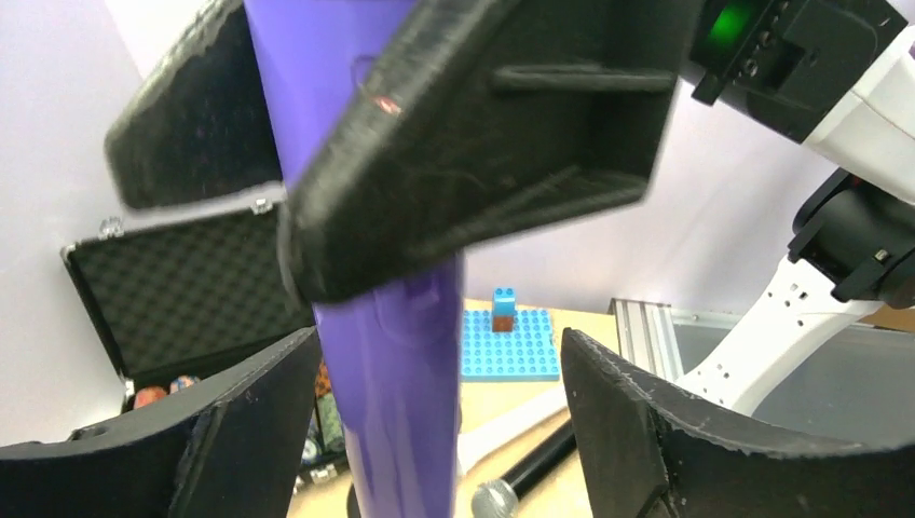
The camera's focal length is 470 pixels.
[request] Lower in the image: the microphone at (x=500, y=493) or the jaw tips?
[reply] The microphone at (x=500, y=493).
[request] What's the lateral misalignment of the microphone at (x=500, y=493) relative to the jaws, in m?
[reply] Right: 0.048 m.
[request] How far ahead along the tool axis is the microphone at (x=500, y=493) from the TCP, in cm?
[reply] About 7.1 cm.
